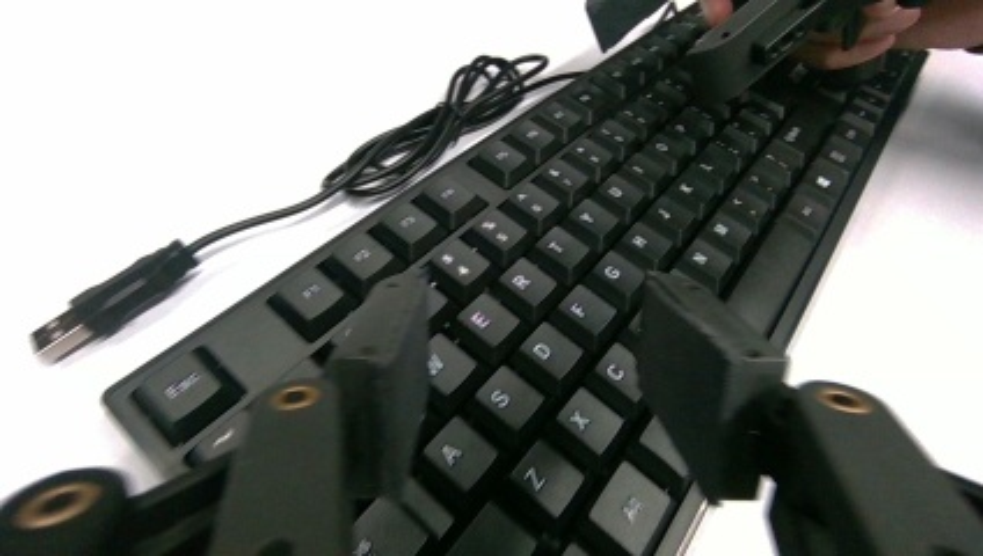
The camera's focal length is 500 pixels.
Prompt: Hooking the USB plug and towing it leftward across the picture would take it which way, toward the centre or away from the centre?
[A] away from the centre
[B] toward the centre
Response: [A]

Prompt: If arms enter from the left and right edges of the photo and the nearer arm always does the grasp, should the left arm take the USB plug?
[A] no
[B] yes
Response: [B]

